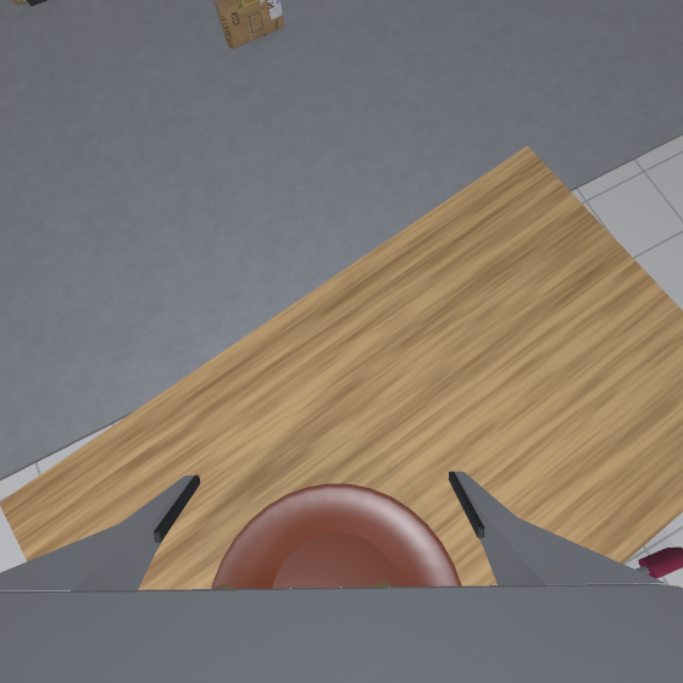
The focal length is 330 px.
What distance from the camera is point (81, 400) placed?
1.135m

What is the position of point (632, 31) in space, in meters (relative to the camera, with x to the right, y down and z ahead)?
(1.222, -1.304, 1.405)

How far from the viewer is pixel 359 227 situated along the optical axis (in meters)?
1.247

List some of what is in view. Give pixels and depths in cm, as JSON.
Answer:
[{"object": "plug", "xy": [661, 562], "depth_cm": 19.2}]

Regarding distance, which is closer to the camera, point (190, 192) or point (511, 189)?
point (511, 189)

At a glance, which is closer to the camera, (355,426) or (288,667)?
(288,667)

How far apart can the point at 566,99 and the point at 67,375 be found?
2.153 m

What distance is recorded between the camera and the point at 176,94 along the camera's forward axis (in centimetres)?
136.2

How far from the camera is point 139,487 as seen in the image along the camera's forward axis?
0.691ft

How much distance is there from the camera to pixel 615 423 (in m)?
0.216

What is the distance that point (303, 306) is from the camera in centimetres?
23.2

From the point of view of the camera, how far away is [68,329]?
1.181 m

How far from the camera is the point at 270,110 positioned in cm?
134.4

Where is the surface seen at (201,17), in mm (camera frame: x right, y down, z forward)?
(-598, -1387, 1433)

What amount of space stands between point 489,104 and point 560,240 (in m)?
1.478

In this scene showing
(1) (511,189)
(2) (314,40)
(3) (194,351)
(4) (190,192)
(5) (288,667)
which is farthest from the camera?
(2) (314,40)

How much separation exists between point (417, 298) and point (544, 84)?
5.576ft

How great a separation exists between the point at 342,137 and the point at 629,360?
4.530 ft
